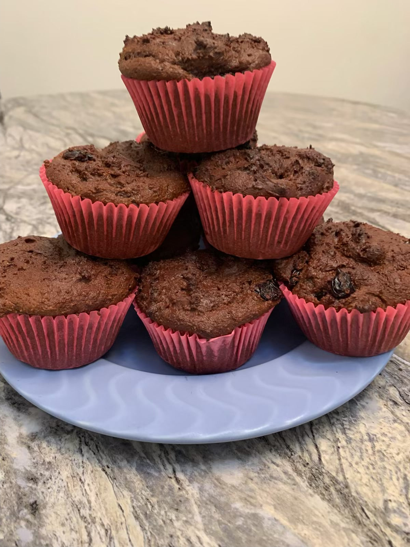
[INFO] true distance pixel 73,234 to the muffin in red wrapper @ 196,86: 88 millimetres
[INFO] the red cupcake liner @ 200,110 depth: 337 millimetres
[INFO] the muffin in red wrapper @ 196,86 depth (from camera): 329 millimetres
